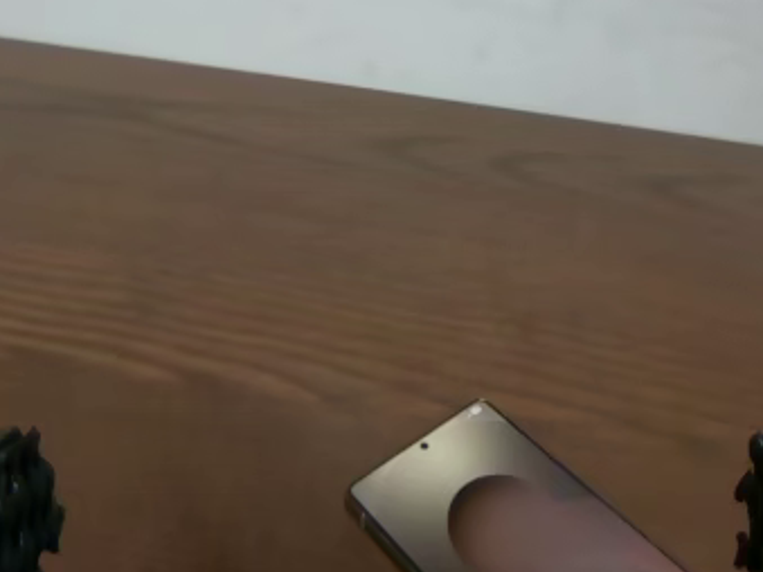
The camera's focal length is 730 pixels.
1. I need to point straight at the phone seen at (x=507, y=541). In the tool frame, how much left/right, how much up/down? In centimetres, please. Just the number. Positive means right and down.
(+3.5, +14.8)
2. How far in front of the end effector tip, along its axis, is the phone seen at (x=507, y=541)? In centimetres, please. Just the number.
11.2
